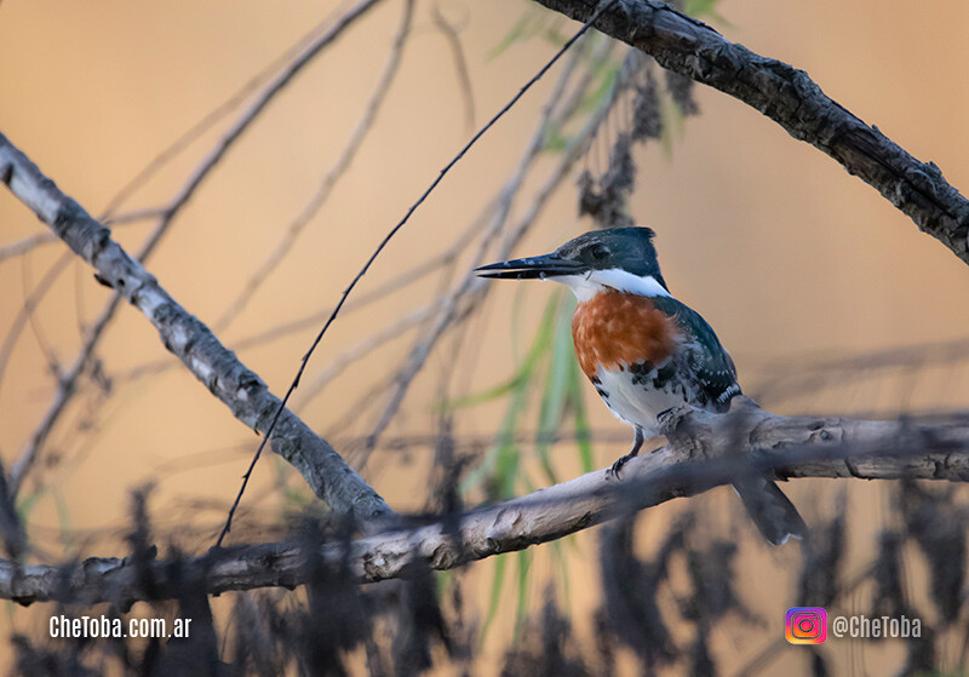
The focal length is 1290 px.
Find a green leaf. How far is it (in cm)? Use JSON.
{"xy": [555, 383], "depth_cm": 60.5}
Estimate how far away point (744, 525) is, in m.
0.330
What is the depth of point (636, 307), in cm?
50.7
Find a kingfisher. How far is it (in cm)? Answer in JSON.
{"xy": [646, 349], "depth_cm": 49.9}
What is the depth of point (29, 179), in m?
0.535
